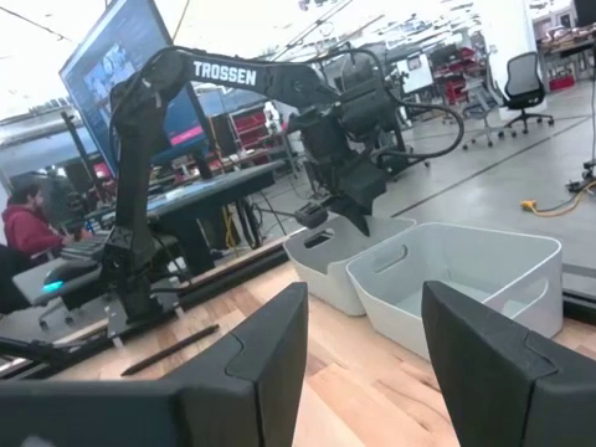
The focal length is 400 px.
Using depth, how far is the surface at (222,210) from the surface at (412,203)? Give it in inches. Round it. Roughly 116 inches in a straight line.
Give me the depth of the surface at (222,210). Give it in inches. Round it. Estimated at 53 inches.
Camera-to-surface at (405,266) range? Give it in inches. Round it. 20 inches or so.
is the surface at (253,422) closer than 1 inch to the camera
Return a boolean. false
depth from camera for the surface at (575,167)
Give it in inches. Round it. It's roughly 132 inches from the lens.
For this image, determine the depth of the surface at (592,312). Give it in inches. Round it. Looks like 14 inches.
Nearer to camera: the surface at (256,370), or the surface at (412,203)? The surface at (256,370) is nearer the lens.
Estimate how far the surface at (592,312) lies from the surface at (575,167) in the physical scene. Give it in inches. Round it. I'd say 147 inches.
